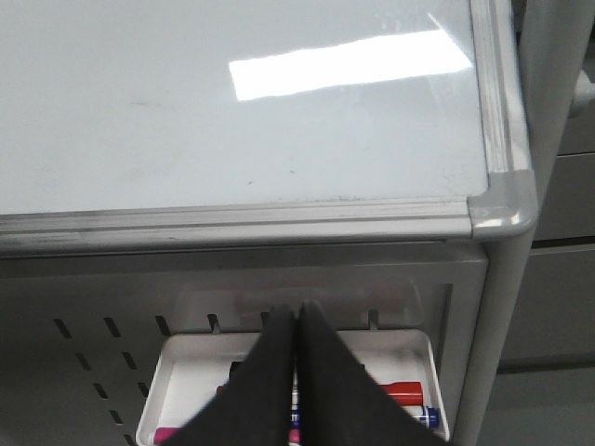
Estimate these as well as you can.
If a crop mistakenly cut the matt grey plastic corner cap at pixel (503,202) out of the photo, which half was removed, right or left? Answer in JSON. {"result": "right"}
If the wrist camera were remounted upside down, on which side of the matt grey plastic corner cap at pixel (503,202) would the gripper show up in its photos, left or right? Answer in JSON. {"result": "right"}
